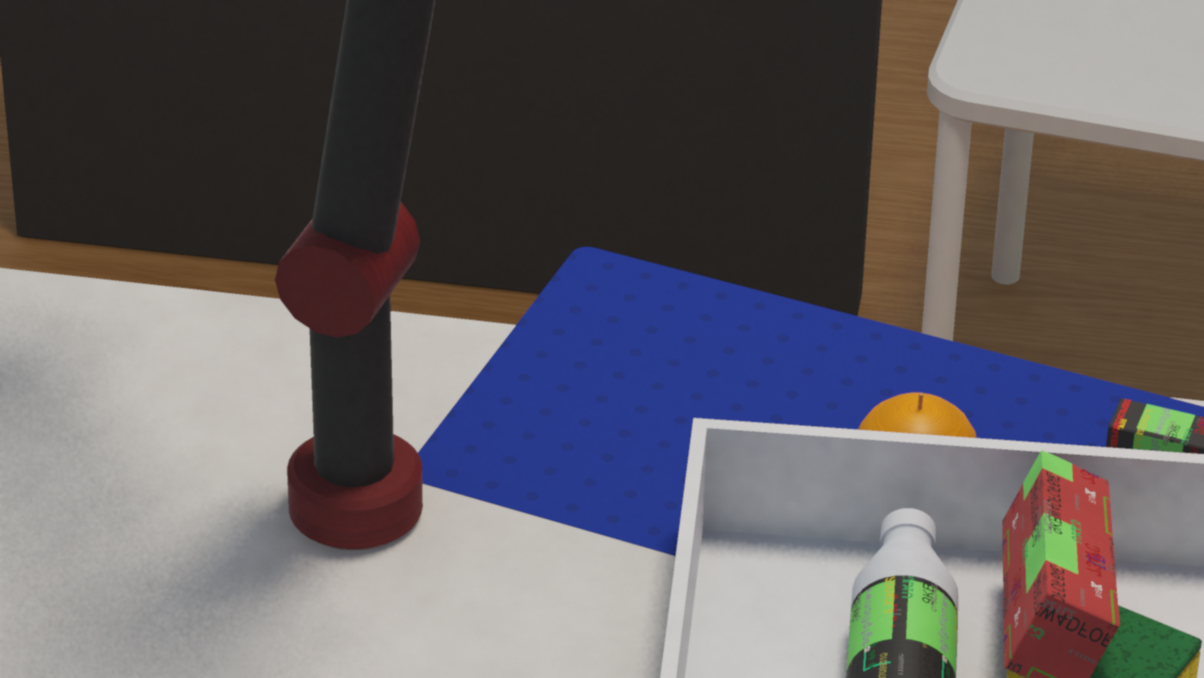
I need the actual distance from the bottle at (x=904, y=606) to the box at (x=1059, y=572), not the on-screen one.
0.1 meters
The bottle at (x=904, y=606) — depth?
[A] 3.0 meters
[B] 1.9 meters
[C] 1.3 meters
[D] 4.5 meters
[B]
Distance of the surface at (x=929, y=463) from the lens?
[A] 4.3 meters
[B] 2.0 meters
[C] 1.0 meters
[B]
